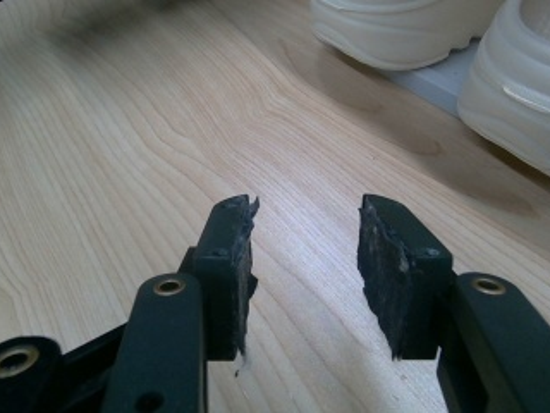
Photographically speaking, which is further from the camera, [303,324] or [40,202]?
[40,202]

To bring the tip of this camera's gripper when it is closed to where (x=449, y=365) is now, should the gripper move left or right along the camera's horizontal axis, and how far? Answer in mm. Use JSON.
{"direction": "right", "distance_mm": 24}

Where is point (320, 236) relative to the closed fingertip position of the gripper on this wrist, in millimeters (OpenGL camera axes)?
(12, -7, -61)

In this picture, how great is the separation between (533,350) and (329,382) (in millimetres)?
98

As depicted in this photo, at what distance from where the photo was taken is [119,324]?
0.17 metres

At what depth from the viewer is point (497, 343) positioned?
0.06m

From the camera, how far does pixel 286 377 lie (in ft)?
0.47

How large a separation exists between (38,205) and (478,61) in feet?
0.77

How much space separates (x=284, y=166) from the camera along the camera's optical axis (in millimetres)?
200

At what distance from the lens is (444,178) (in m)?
0.18

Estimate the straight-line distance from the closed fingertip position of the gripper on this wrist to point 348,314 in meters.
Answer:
0.06

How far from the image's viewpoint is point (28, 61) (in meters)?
0.30

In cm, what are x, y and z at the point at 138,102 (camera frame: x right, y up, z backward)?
(-9.2, 7.0, -25.0)

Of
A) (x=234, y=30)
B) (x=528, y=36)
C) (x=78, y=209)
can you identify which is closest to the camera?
(x=528, y=36)

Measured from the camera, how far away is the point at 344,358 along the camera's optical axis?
143 millimetres

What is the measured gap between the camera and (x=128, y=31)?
0.30m

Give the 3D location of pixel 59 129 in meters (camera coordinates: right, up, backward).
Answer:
(-0.144, 0.051, -0.249)

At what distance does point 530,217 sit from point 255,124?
14.6 cm

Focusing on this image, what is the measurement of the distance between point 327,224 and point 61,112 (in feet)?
0.68

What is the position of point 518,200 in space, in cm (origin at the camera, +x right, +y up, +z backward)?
(10.9, 0.3, -16.7)

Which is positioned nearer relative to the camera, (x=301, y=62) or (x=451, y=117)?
(x=451, y=117)

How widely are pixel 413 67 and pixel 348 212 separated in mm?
90

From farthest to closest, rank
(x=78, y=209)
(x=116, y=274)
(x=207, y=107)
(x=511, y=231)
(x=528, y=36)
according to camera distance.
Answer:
(x=207, y=107), (x=78, y=209), (x=116, y=274), (x=511, y=231), (x=528, y=36)

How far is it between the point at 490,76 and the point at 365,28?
0.07 meters

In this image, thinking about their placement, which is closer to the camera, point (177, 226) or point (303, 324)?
point (303, 324)

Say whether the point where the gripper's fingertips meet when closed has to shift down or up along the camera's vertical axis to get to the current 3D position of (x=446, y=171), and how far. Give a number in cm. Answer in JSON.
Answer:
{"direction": "up", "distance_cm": 2.4}

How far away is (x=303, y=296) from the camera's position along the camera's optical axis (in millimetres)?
159
